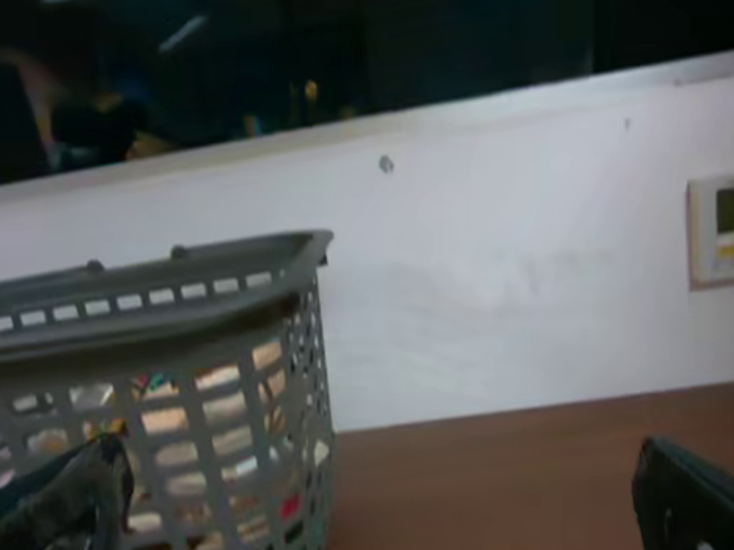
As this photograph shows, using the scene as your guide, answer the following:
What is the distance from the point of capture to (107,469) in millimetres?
89

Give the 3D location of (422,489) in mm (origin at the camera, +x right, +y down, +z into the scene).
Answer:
(59, 226, 535)

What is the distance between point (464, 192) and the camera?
59.2 cm

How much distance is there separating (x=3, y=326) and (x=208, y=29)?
409 millimetres

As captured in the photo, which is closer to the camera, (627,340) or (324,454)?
(324,454)

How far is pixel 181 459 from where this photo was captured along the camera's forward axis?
0.310 m

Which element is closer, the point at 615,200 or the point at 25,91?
the point at 615,200

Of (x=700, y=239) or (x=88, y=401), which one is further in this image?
(x=700, y=239)

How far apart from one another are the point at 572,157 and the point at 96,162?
1.939 ft

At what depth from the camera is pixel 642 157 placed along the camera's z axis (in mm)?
565

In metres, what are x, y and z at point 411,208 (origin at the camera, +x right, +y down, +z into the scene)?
(0.053, -0.079, 0.602)

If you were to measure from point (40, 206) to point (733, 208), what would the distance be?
2.697 feet

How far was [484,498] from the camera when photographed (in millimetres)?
501

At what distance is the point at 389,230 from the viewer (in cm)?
61.0

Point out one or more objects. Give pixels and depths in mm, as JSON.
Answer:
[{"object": "basket", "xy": [121, 398], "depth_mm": 291}, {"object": "white wall", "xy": [514, 289], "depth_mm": 616}]

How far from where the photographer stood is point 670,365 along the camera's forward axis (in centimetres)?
62.2

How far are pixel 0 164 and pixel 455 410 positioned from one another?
0.677 metres

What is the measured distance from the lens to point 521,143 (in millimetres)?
573
